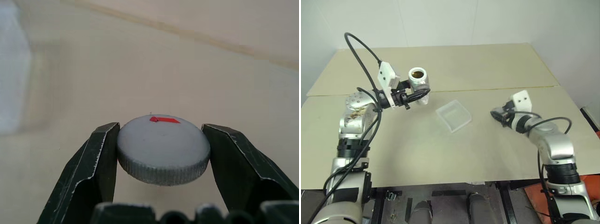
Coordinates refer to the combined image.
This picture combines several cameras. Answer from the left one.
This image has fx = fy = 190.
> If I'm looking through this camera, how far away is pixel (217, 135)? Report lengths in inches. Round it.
3
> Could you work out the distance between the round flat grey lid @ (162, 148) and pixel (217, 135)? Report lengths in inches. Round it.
1
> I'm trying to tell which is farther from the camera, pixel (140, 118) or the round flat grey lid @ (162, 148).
pixel (140, 118)
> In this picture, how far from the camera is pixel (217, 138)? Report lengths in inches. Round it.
3
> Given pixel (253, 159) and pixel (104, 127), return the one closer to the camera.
pixel (253, 159)
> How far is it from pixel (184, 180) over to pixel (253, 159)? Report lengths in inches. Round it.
1
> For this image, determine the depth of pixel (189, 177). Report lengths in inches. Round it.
3
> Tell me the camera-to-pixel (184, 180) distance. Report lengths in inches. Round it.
3
